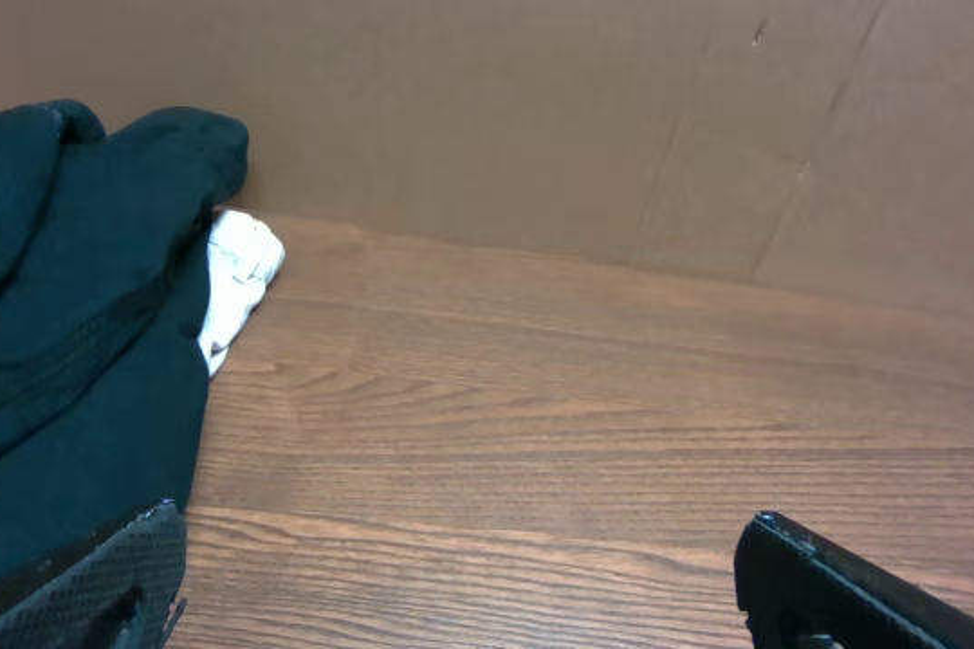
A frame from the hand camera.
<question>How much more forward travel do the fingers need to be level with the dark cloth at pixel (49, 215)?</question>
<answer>25.9 cm</answer>
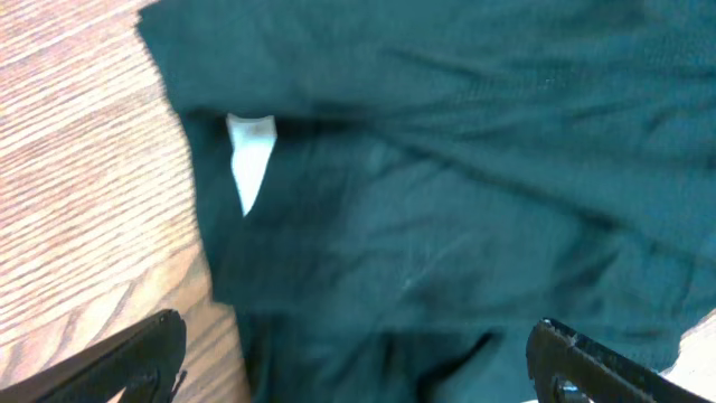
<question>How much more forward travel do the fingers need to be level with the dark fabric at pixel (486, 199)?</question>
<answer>12.7 cm</answer>
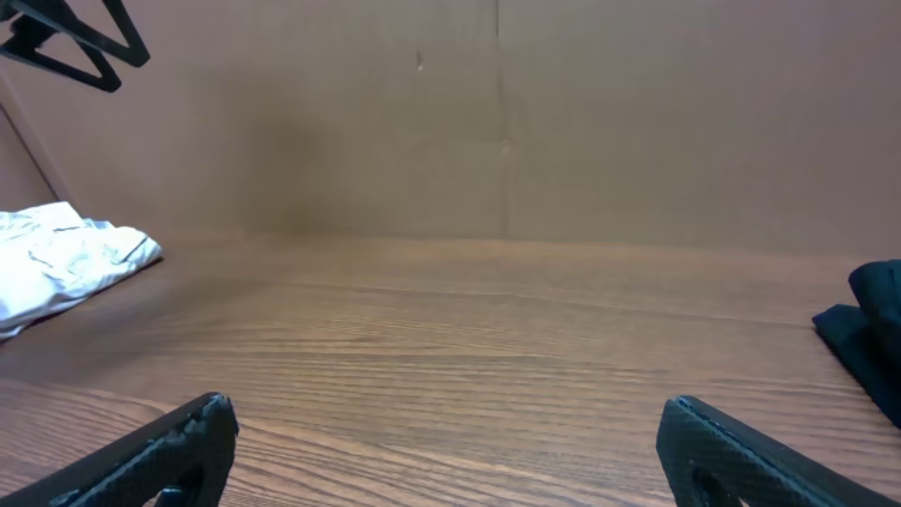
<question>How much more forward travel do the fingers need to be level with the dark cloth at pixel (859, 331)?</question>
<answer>23.7 cm</answer>
